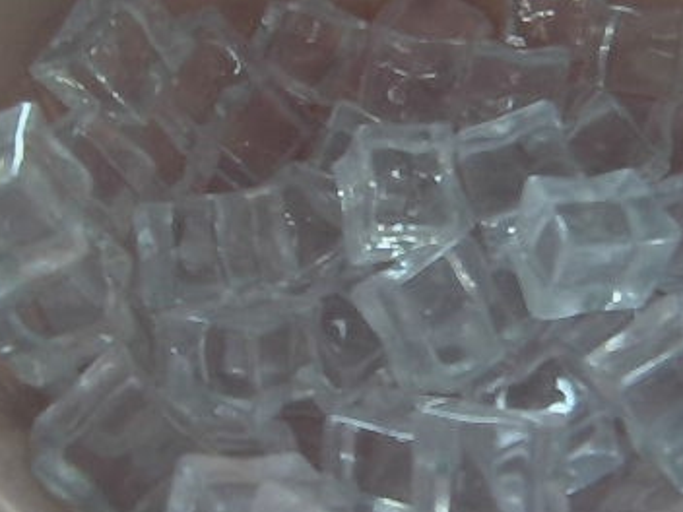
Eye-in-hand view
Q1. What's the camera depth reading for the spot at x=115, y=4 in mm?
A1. I'd say 197 mm.

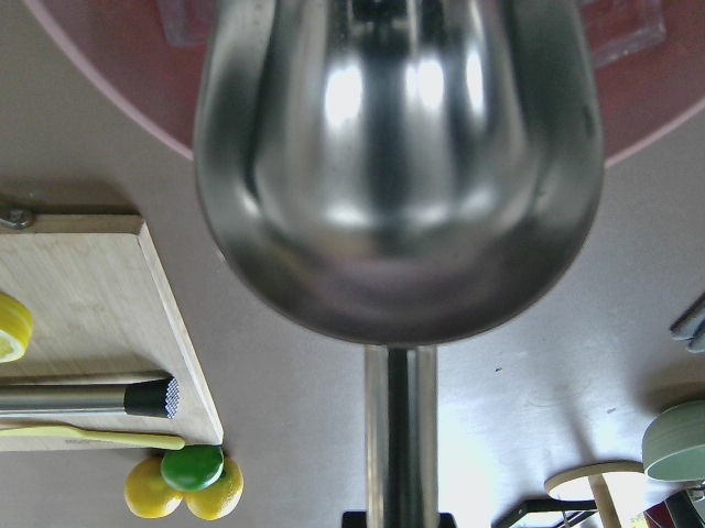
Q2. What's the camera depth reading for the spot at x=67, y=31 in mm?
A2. I'd say 126 mm.

